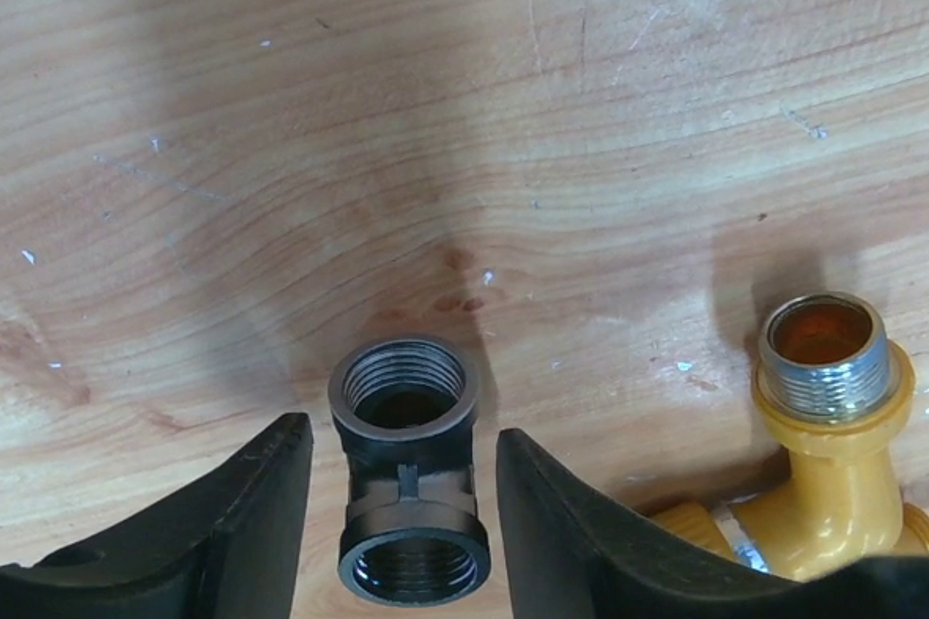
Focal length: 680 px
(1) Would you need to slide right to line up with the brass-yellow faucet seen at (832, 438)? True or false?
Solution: True.
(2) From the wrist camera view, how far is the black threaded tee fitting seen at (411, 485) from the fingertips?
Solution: 0.039 m.
